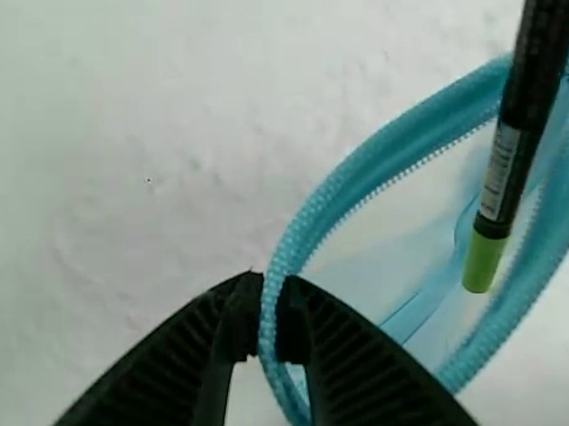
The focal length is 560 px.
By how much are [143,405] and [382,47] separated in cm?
27.8

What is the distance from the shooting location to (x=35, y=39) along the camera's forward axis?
0.35 metres

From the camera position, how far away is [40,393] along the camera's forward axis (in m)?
0.31

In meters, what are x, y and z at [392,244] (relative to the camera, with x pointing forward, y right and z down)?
(0.305, 0.059, 0.017)

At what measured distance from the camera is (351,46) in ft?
1.07

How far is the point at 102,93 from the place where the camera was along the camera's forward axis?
337mm

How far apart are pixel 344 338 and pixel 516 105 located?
0.06 meters

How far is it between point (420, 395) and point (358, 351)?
0.053 ft

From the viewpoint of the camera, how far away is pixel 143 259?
318 mm

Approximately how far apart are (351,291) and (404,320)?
0.03 m

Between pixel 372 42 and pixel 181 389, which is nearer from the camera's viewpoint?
pixel 181 389

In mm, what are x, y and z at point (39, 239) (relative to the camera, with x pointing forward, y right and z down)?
(325, -140, 15)

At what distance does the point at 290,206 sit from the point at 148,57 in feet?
0.41

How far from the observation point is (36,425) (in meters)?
0.31

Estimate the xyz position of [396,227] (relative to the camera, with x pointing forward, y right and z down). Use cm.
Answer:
(30.6, 6.1, 0.8)

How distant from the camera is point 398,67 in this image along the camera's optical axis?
1.056 ft

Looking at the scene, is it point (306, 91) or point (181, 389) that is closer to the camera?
point (181, 389)

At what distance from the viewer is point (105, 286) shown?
12.49 inches

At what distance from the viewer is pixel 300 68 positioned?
12.91 inches

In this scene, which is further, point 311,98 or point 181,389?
point 311,98

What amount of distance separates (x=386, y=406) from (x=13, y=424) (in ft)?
0.94
